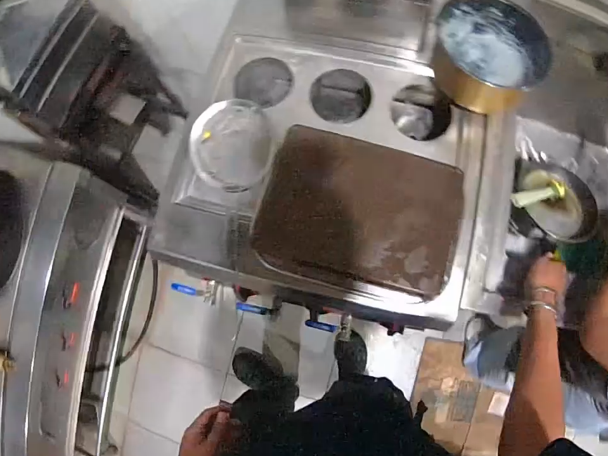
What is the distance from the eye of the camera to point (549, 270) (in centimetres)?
55.8

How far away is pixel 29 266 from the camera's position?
3.024 feet

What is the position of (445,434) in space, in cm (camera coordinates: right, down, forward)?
(59.4, 88.2, 140.4)

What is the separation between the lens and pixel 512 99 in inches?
27.87

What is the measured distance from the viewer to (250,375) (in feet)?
4.885

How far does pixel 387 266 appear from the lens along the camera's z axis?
2.025ft

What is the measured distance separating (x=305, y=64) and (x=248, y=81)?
0.274 meters

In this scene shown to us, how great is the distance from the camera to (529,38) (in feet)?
2.143

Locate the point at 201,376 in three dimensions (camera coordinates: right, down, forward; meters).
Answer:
(-0.447, 0.652, 1.571)

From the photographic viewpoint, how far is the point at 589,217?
0.700m

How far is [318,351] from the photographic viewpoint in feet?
5.123

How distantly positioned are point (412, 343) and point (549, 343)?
3.588 feet

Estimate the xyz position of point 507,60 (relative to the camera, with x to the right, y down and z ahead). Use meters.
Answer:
(0.425, -0.343, 0.676)

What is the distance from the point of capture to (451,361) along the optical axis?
1442 mm
